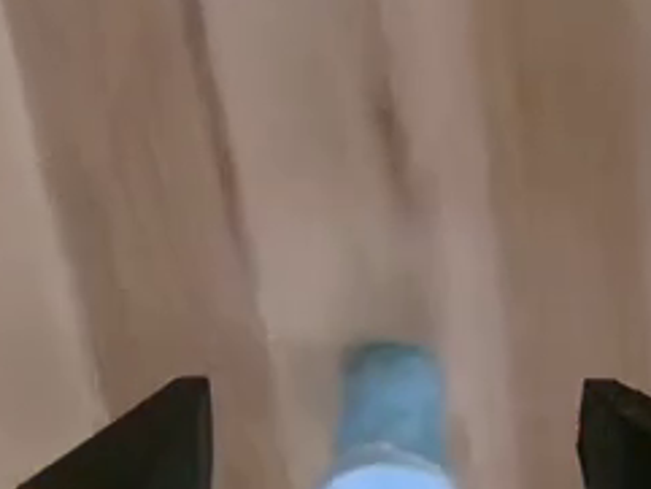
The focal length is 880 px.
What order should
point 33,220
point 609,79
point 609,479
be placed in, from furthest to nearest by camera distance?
point 33,220, point 609,79, point 609,479

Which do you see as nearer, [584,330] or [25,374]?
[584,330]

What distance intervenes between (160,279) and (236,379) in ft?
0.099

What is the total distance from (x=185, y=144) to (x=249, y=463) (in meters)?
0.080

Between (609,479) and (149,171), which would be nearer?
(609,479)

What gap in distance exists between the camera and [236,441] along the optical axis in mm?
216

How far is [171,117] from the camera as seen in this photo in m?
0.198

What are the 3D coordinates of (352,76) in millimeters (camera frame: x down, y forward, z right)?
(-36, 191, 6)

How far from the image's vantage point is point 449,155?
0.193 meters

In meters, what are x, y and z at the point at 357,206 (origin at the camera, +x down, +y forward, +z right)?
(-0.008, 0.198, 0.007)

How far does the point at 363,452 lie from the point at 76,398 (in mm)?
97

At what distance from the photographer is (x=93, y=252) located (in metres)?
0.208

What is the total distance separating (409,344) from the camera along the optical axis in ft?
0.670

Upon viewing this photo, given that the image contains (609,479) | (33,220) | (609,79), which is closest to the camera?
(609,479)

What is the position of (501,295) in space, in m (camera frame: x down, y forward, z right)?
(0.012, 0.199, 0.040)

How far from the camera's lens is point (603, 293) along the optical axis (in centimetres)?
19.6

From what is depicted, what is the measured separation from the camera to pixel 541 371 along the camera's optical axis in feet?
0.662

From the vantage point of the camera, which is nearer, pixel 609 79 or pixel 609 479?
pixel 609 479

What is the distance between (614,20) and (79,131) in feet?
0.392

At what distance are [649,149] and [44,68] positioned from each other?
13.5 cm

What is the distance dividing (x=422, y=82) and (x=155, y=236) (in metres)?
0.071

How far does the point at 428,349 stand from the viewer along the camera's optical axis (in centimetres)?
20.4

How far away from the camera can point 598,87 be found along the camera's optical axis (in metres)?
0.185
